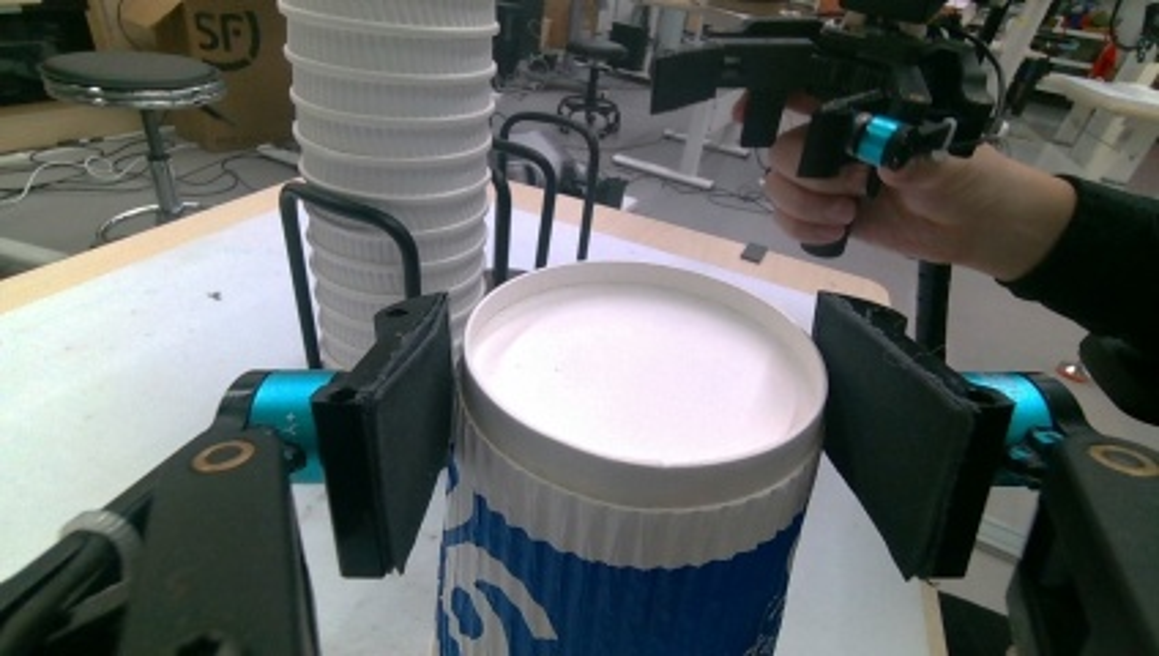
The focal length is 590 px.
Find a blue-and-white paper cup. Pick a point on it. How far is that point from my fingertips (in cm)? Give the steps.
Where the fingertips would meet: pixel (634, 360), depth ≈ 11.2 cm
Blue-and-white paper cup: pixel (646, 441), depth ≈ 7.6 cm
Forward = object depth - fingertip depth = 7.6 - 11.2 = -3.6 cm
Right of the fingertips ≈ -0.2 cm
Down from the fingertips ≈ 0.8 cm
Straight-line distance = √(forward² + right² + down²) = √((-3.6)² + (-0.2)² + 0.8²) = 3.7 cm
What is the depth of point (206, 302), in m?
0.377
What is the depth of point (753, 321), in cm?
9.9
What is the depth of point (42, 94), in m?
2.041
